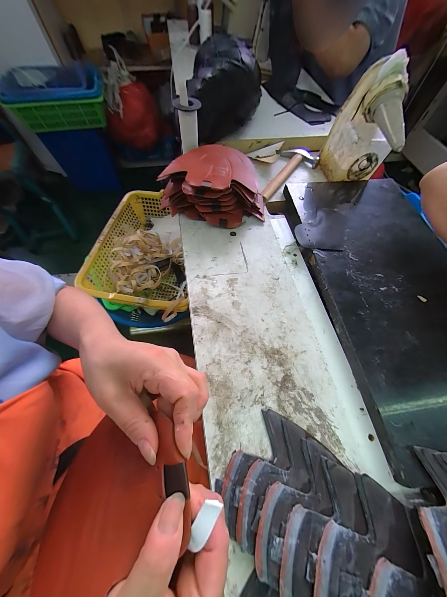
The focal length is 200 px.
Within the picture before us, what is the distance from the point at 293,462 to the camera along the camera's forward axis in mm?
274

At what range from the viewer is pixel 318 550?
223mm

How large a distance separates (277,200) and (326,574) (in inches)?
25.12

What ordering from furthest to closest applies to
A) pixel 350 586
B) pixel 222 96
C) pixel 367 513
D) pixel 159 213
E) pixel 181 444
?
pixel 159 213 > pixel 222 96 > pixel 367 513 > pixel 350 586 > pixel 181 444

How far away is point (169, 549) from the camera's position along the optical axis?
116 millimetres

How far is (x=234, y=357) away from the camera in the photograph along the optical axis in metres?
0.34

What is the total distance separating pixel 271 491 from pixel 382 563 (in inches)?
5.09

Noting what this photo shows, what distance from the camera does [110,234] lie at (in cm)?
70.7

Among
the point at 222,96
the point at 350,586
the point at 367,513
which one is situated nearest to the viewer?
the point at 350,586

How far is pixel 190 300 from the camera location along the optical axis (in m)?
0.38

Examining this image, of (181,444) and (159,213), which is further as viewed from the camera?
(159,213)

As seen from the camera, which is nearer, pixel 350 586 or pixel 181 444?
pixel 181 444

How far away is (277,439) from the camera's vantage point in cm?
28.8

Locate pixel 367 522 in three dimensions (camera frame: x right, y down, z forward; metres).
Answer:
(0.174, 0.269, 0.240)

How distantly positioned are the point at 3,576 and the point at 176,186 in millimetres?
588

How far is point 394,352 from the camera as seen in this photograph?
1.082 ft

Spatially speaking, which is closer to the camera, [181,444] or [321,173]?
[181,444]

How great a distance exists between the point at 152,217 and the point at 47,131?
1.02 m

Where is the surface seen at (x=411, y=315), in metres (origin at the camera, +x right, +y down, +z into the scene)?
(0.343, 0.031, 0.364)

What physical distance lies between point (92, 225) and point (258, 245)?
1.44 m

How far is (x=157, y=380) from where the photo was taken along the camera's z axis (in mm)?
149

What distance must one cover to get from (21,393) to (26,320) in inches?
3.34

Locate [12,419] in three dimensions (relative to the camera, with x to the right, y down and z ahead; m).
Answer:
(-0.190, 0.109, 0.179)
